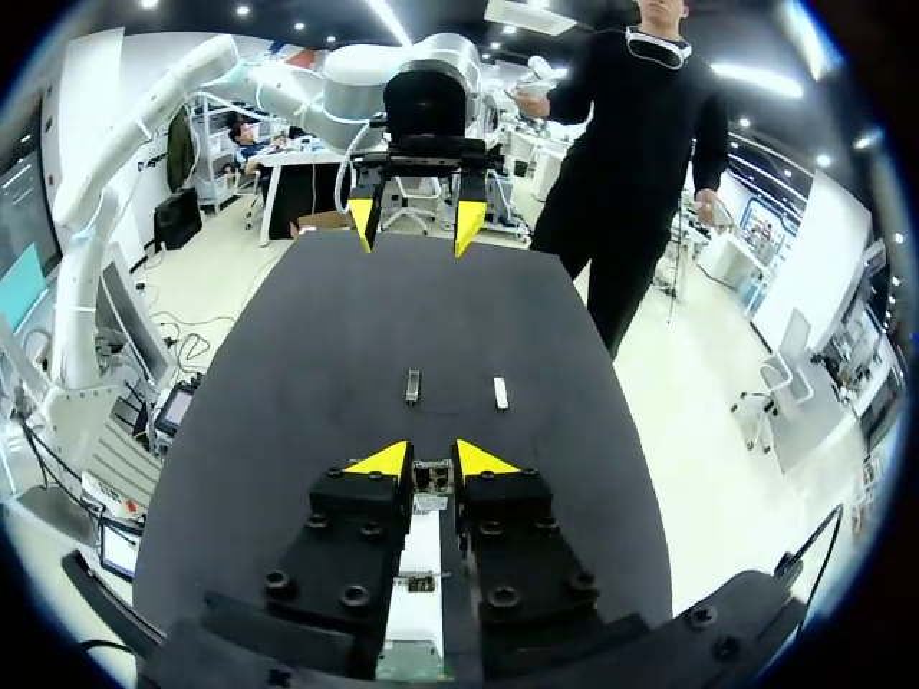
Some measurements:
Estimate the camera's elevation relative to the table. 339mm.
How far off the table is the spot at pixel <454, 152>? 294mm.
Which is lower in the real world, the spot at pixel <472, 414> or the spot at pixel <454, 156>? The spot at pixel <472, 414>.
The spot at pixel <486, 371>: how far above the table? 0mm.
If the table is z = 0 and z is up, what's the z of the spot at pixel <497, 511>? 257mm.
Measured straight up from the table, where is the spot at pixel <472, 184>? 275mm.
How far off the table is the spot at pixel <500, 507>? 258mm.
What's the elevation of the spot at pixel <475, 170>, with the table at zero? 283mm.
